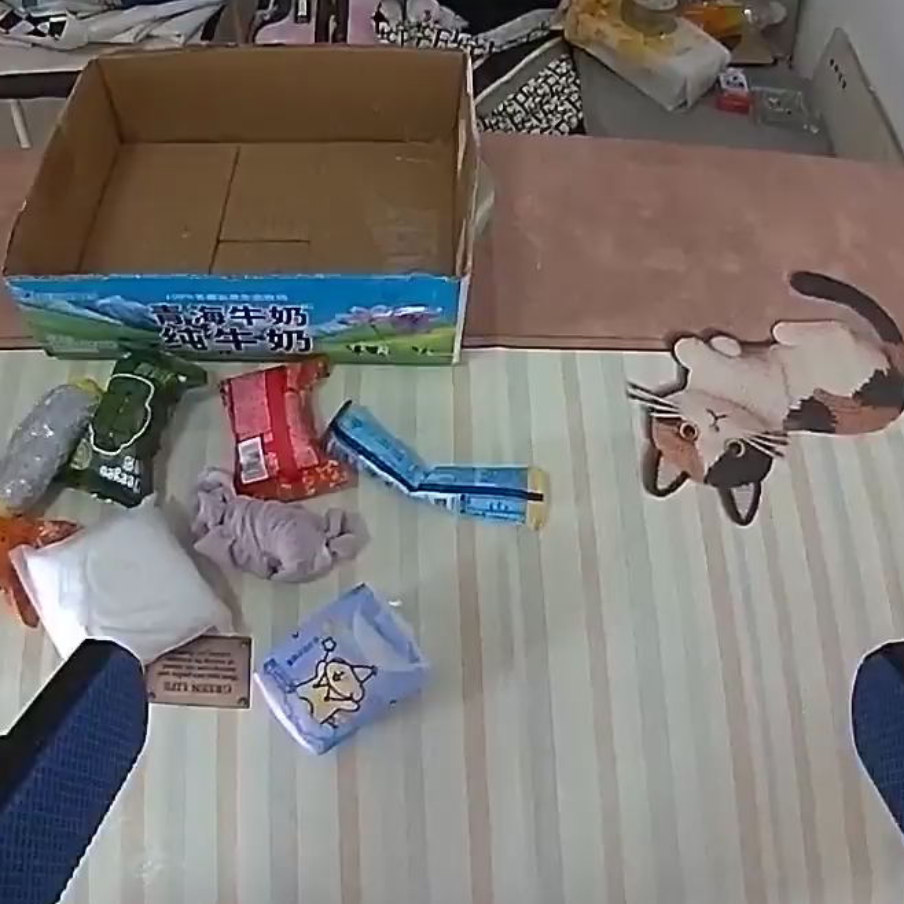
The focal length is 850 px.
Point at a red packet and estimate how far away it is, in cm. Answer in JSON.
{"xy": [280, 459], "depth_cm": 56.2}
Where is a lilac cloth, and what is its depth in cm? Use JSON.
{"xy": [272, 540], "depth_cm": 53.8}
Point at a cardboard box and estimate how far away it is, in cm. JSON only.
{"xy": [234, 205], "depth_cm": 69.3}
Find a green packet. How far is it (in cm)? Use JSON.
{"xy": [111, 459], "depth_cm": 54.3}
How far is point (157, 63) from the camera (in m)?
0.647
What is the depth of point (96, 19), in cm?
116.3
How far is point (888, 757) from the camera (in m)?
0.097
